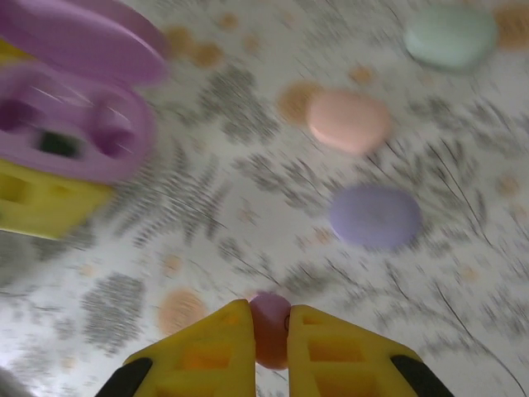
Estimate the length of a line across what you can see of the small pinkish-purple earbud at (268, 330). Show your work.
True span ~ 2.0 cm
Edges: (266, 367), (271, 293)
Apparent span = sqrt((271 - 266)**2 + (367 - 293)**2) = 74 px
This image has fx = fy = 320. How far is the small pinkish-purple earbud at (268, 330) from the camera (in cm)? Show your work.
Distance = focal length * true span / apparent span = 320 * 2.0 / 74 = 8.6 cm
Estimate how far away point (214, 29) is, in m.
0.306
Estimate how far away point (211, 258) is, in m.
0.251
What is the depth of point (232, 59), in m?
0.293
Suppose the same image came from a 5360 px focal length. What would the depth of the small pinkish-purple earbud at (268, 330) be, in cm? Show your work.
Distance = focal length * true span / apparent span = 5360 * 2.0 / 74 = 144.9 cm
